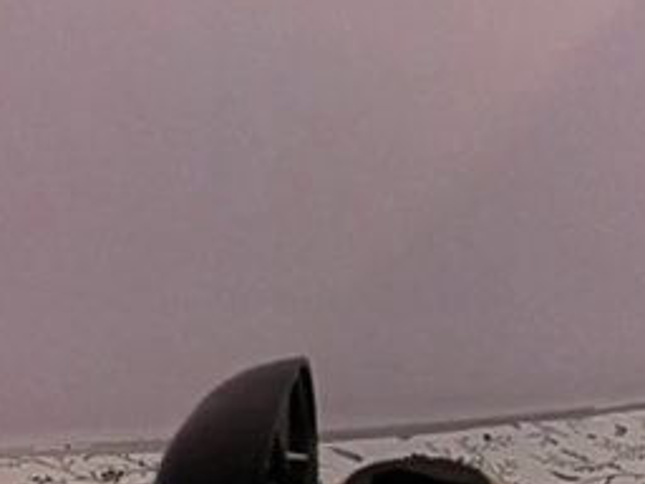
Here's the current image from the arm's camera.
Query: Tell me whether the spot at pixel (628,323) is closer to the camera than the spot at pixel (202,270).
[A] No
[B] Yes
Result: A
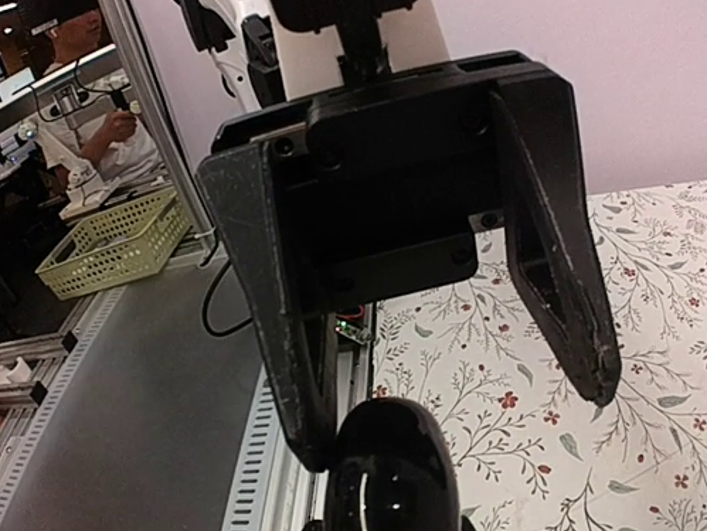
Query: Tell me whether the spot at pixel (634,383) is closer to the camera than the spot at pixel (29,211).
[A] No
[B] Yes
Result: B
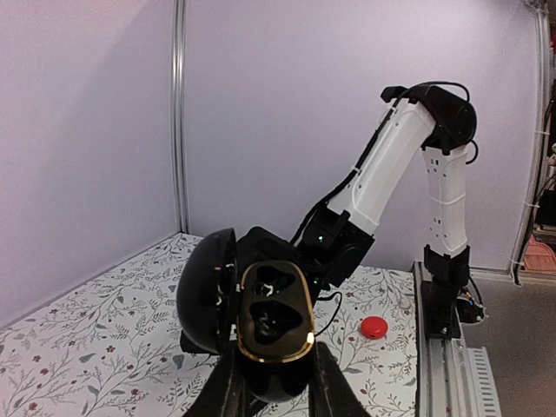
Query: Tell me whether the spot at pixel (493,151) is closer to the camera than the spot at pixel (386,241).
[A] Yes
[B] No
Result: A
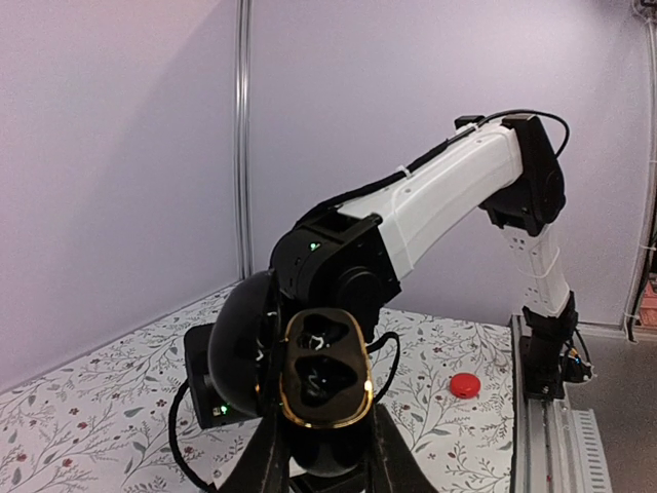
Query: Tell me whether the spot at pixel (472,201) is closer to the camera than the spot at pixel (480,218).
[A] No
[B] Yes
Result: B
